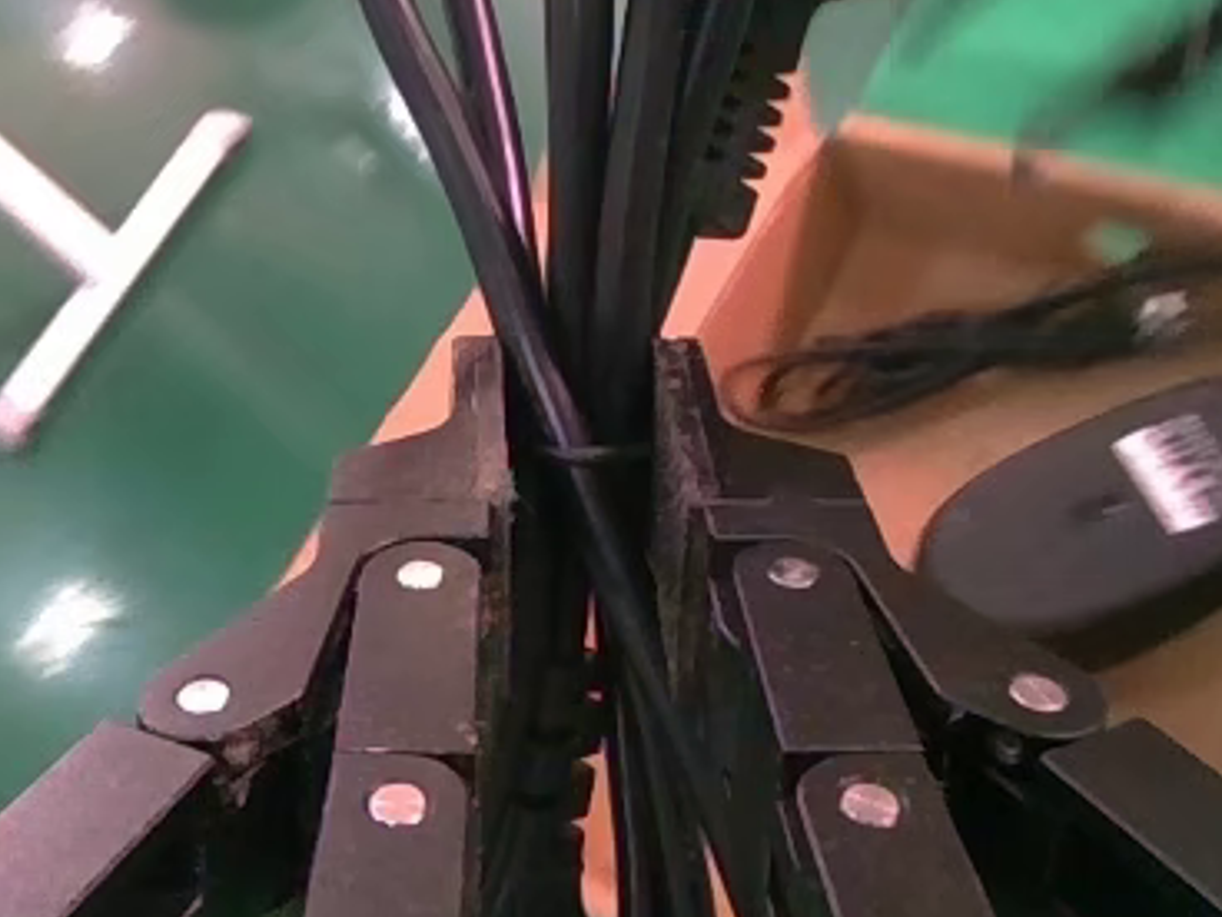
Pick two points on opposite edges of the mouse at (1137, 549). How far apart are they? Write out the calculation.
Physical span: about 5.2 cm
Edges: (1073, 429), (1177, 622)
Apparent span = sqrt((1177 - 1073)^2 + (622 - 429)^2) = 219 px
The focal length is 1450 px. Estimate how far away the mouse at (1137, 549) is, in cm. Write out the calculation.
Depth = focal length * physical span / apparent span = 1450 * 5.2 / 219 = 34.4 cm
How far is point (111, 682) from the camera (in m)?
1.509
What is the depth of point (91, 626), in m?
1.558
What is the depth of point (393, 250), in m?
1.658
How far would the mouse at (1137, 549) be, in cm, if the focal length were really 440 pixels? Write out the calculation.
Depth = focal length * physical span / apparent span = 440 * 5.2 / 219 = 10.4 cm
